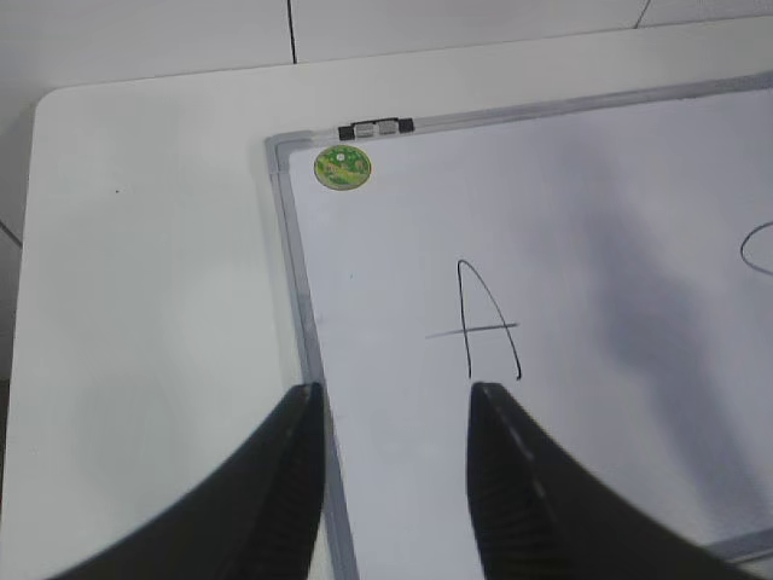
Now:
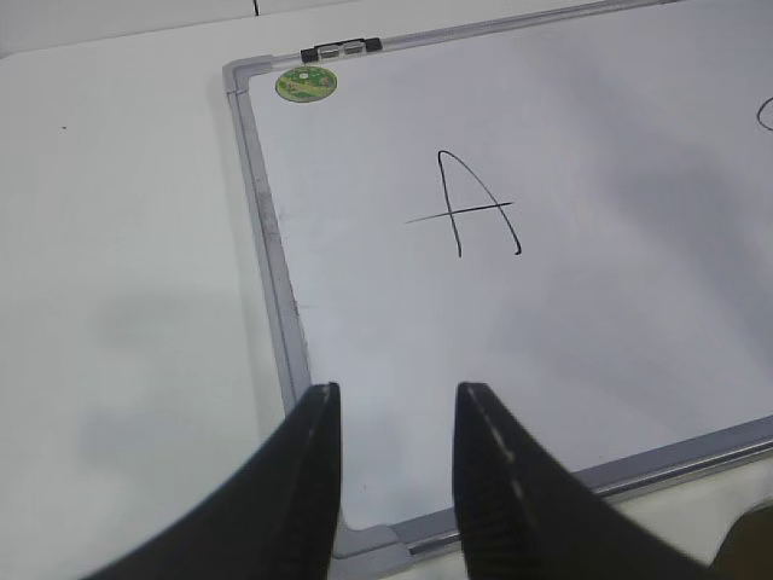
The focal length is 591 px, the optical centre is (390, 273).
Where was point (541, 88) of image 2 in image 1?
[561, 193]
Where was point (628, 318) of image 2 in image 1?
[601, 456]
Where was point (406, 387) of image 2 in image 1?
[408, 506]
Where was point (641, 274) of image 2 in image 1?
[620, 413]
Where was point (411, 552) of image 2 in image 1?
out of view
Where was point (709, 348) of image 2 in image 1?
[663, 492]
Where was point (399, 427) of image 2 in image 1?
[400, 544]
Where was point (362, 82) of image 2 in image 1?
[395, 171]
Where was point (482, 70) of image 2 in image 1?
[508, 165]
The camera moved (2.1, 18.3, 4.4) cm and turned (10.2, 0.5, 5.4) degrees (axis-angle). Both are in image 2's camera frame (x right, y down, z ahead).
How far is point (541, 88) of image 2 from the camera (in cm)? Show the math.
Same point in image 1: (561, 193)
Lens distortion: small
Without the rotation = (561, 193) rotated by (-10.2, -0.5, -5.4) degrees = (550, 283)
Shift in y = 283 - 88 = 195 px
Pixels from centre = 283 - 273 = 10 px
Depth = (focal length * move down - pixels from centre * move ahead) / shift = (591 * 18.3 - 10 * 4.4) / 195 = (10815.3 - 44) / 195 = 10771.3 / 195 = 55.2 cm
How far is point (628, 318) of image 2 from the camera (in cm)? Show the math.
Same point in image 1: (601, 456)
Lens distortion: small
Without the rotation = (601, 456) rotated by (-10.2, -0.5, -5.4) degrees = (633, 556)
Shift in y = 556 - 318 = 238 px
Pixels from centre = 556 - 273 = 283 px
Depth = (focal length * move down - pixels from centre * move ahead) / shift = (591 * 18.3 - 283 * 4.4) / 238 = (10815.3 - 1245.2) / 238 = 9570.1 / 238 = 40.2 cm
